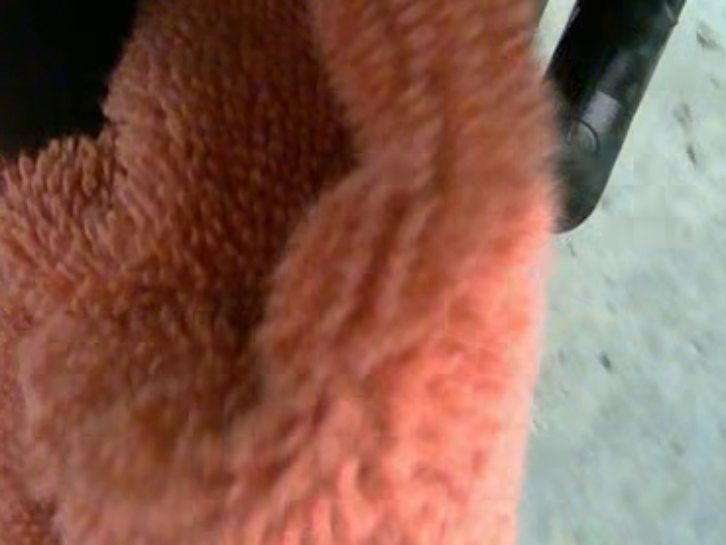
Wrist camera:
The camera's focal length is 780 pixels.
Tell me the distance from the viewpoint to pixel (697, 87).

Depth: 19.5 in.

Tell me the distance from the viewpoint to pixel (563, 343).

Depth: 18.3 in.

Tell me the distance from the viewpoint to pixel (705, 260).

Depth: 18.9 in.

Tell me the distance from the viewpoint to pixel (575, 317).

Depth: 18.5 in.

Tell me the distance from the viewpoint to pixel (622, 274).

Depth: 18.7 in.

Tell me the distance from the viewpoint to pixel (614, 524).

Depth: 17.9 in.

